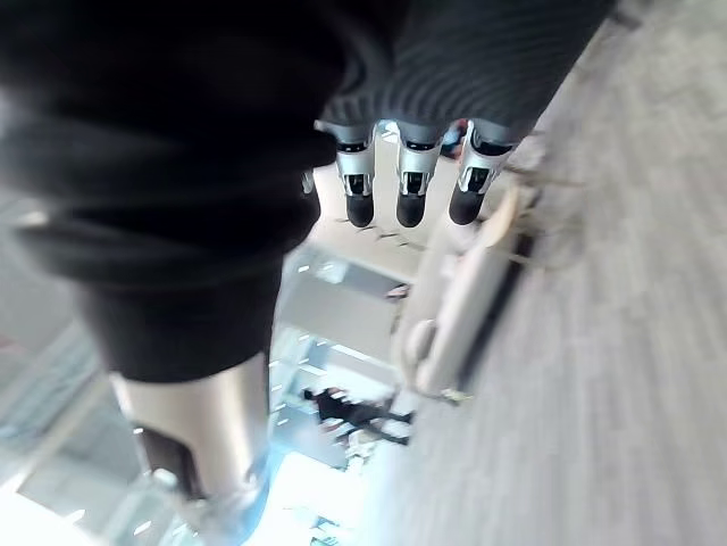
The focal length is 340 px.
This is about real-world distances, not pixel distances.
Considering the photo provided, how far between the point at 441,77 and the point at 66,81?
6.3cm

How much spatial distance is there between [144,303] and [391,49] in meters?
0.07

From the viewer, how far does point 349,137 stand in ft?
0.44

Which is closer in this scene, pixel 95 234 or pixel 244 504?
pixel 95 234

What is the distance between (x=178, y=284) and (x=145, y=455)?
0.265 feet

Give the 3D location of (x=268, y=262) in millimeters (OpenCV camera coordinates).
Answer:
(-18, -5, 73)

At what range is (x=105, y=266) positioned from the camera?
0.200 feet

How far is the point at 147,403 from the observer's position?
3.97 inches

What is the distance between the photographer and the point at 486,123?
3.52 inches

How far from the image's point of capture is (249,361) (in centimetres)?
10.3

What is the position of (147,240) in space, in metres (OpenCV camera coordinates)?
(-0.036, -0.008, 0.060)

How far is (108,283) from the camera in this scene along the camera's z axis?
6.4 cm

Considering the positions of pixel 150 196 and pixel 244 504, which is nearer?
pixel 150 196

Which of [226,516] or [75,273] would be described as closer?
[75,273]

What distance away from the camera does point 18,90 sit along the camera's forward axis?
4.4 cm

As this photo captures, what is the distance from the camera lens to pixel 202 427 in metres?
0.11

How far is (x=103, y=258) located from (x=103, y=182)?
0.046 ft

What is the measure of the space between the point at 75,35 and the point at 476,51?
63 mm

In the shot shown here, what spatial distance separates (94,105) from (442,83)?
0.202 feet

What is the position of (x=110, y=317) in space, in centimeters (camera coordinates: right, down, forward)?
(-5.9, 0.7, 8.3)

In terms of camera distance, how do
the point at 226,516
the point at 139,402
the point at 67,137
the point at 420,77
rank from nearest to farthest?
1. the point at 67,137
2. the point at 420,77
3. the point at 139,402
4. the point at 226,516

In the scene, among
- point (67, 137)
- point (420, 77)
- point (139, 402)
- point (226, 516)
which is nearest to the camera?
point (67, 137)

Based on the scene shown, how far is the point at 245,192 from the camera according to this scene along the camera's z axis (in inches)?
2.41
